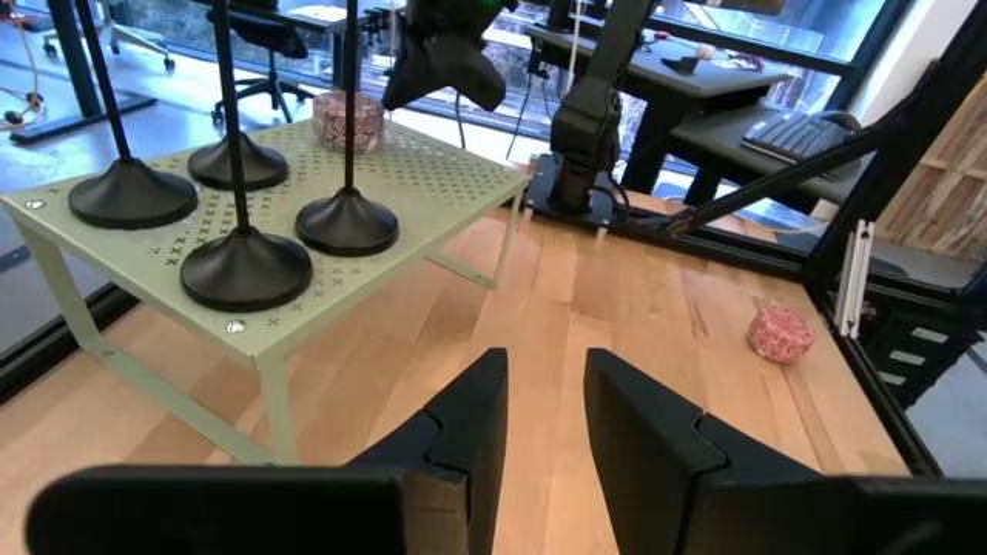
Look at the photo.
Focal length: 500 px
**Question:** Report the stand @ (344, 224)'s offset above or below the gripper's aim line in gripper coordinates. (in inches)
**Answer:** down: 0.8 in

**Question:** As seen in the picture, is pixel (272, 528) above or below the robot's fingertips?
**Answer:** below

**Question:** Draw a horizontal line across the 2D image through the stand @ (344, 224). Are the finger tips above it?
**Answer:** no

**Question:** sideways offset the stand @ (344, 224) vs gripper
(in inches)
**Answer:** left: 4.4 in

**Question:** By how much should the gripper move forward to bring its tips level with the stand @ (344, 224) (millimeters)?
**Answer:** 224 mm

